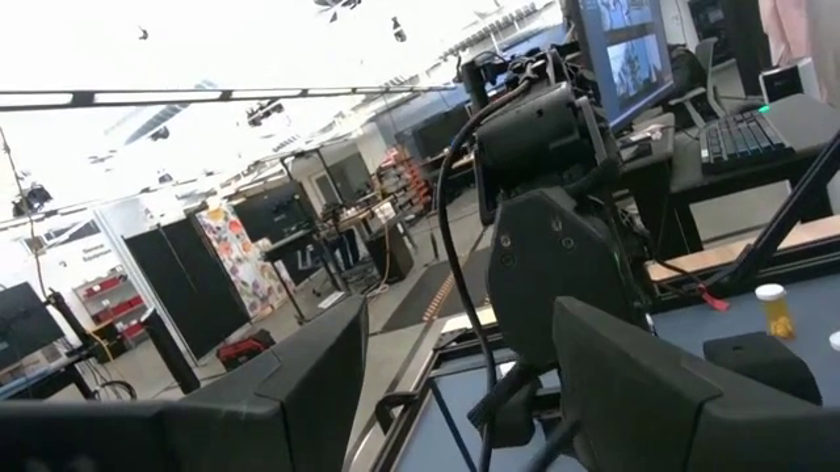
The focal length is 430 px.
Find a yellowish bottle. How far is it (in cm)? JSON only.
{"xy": [771, 293], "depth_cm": 48.8}
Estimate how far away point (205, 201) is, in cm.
459.6
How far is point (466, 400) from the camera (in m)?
0.651
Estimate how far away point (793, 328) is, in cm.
49.9
